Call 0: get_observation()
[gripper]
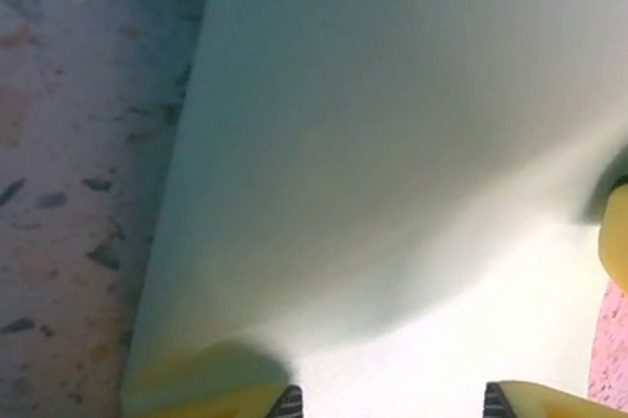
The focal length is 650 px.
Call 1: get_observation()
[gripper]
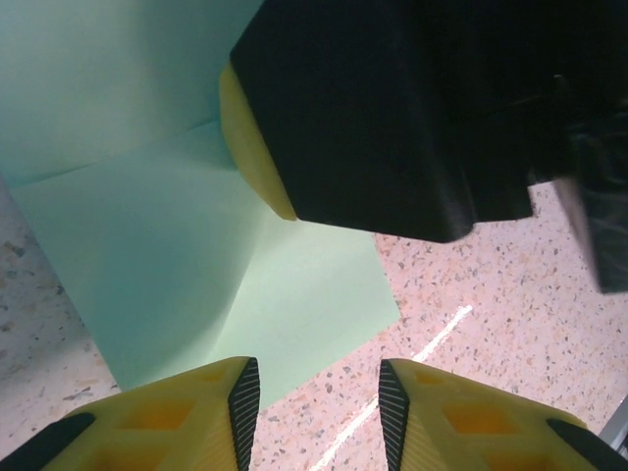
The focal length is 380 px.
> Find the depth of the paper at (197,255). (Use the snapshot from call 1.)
~116 mm.
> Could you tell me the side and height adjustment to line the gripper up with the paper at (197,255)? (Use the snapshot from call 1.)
Left by 37 mm, up by 15 mm.
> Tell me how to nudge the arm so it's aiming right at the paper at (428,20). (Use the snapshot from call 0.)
Right by 4 mm, up by 54 mm.
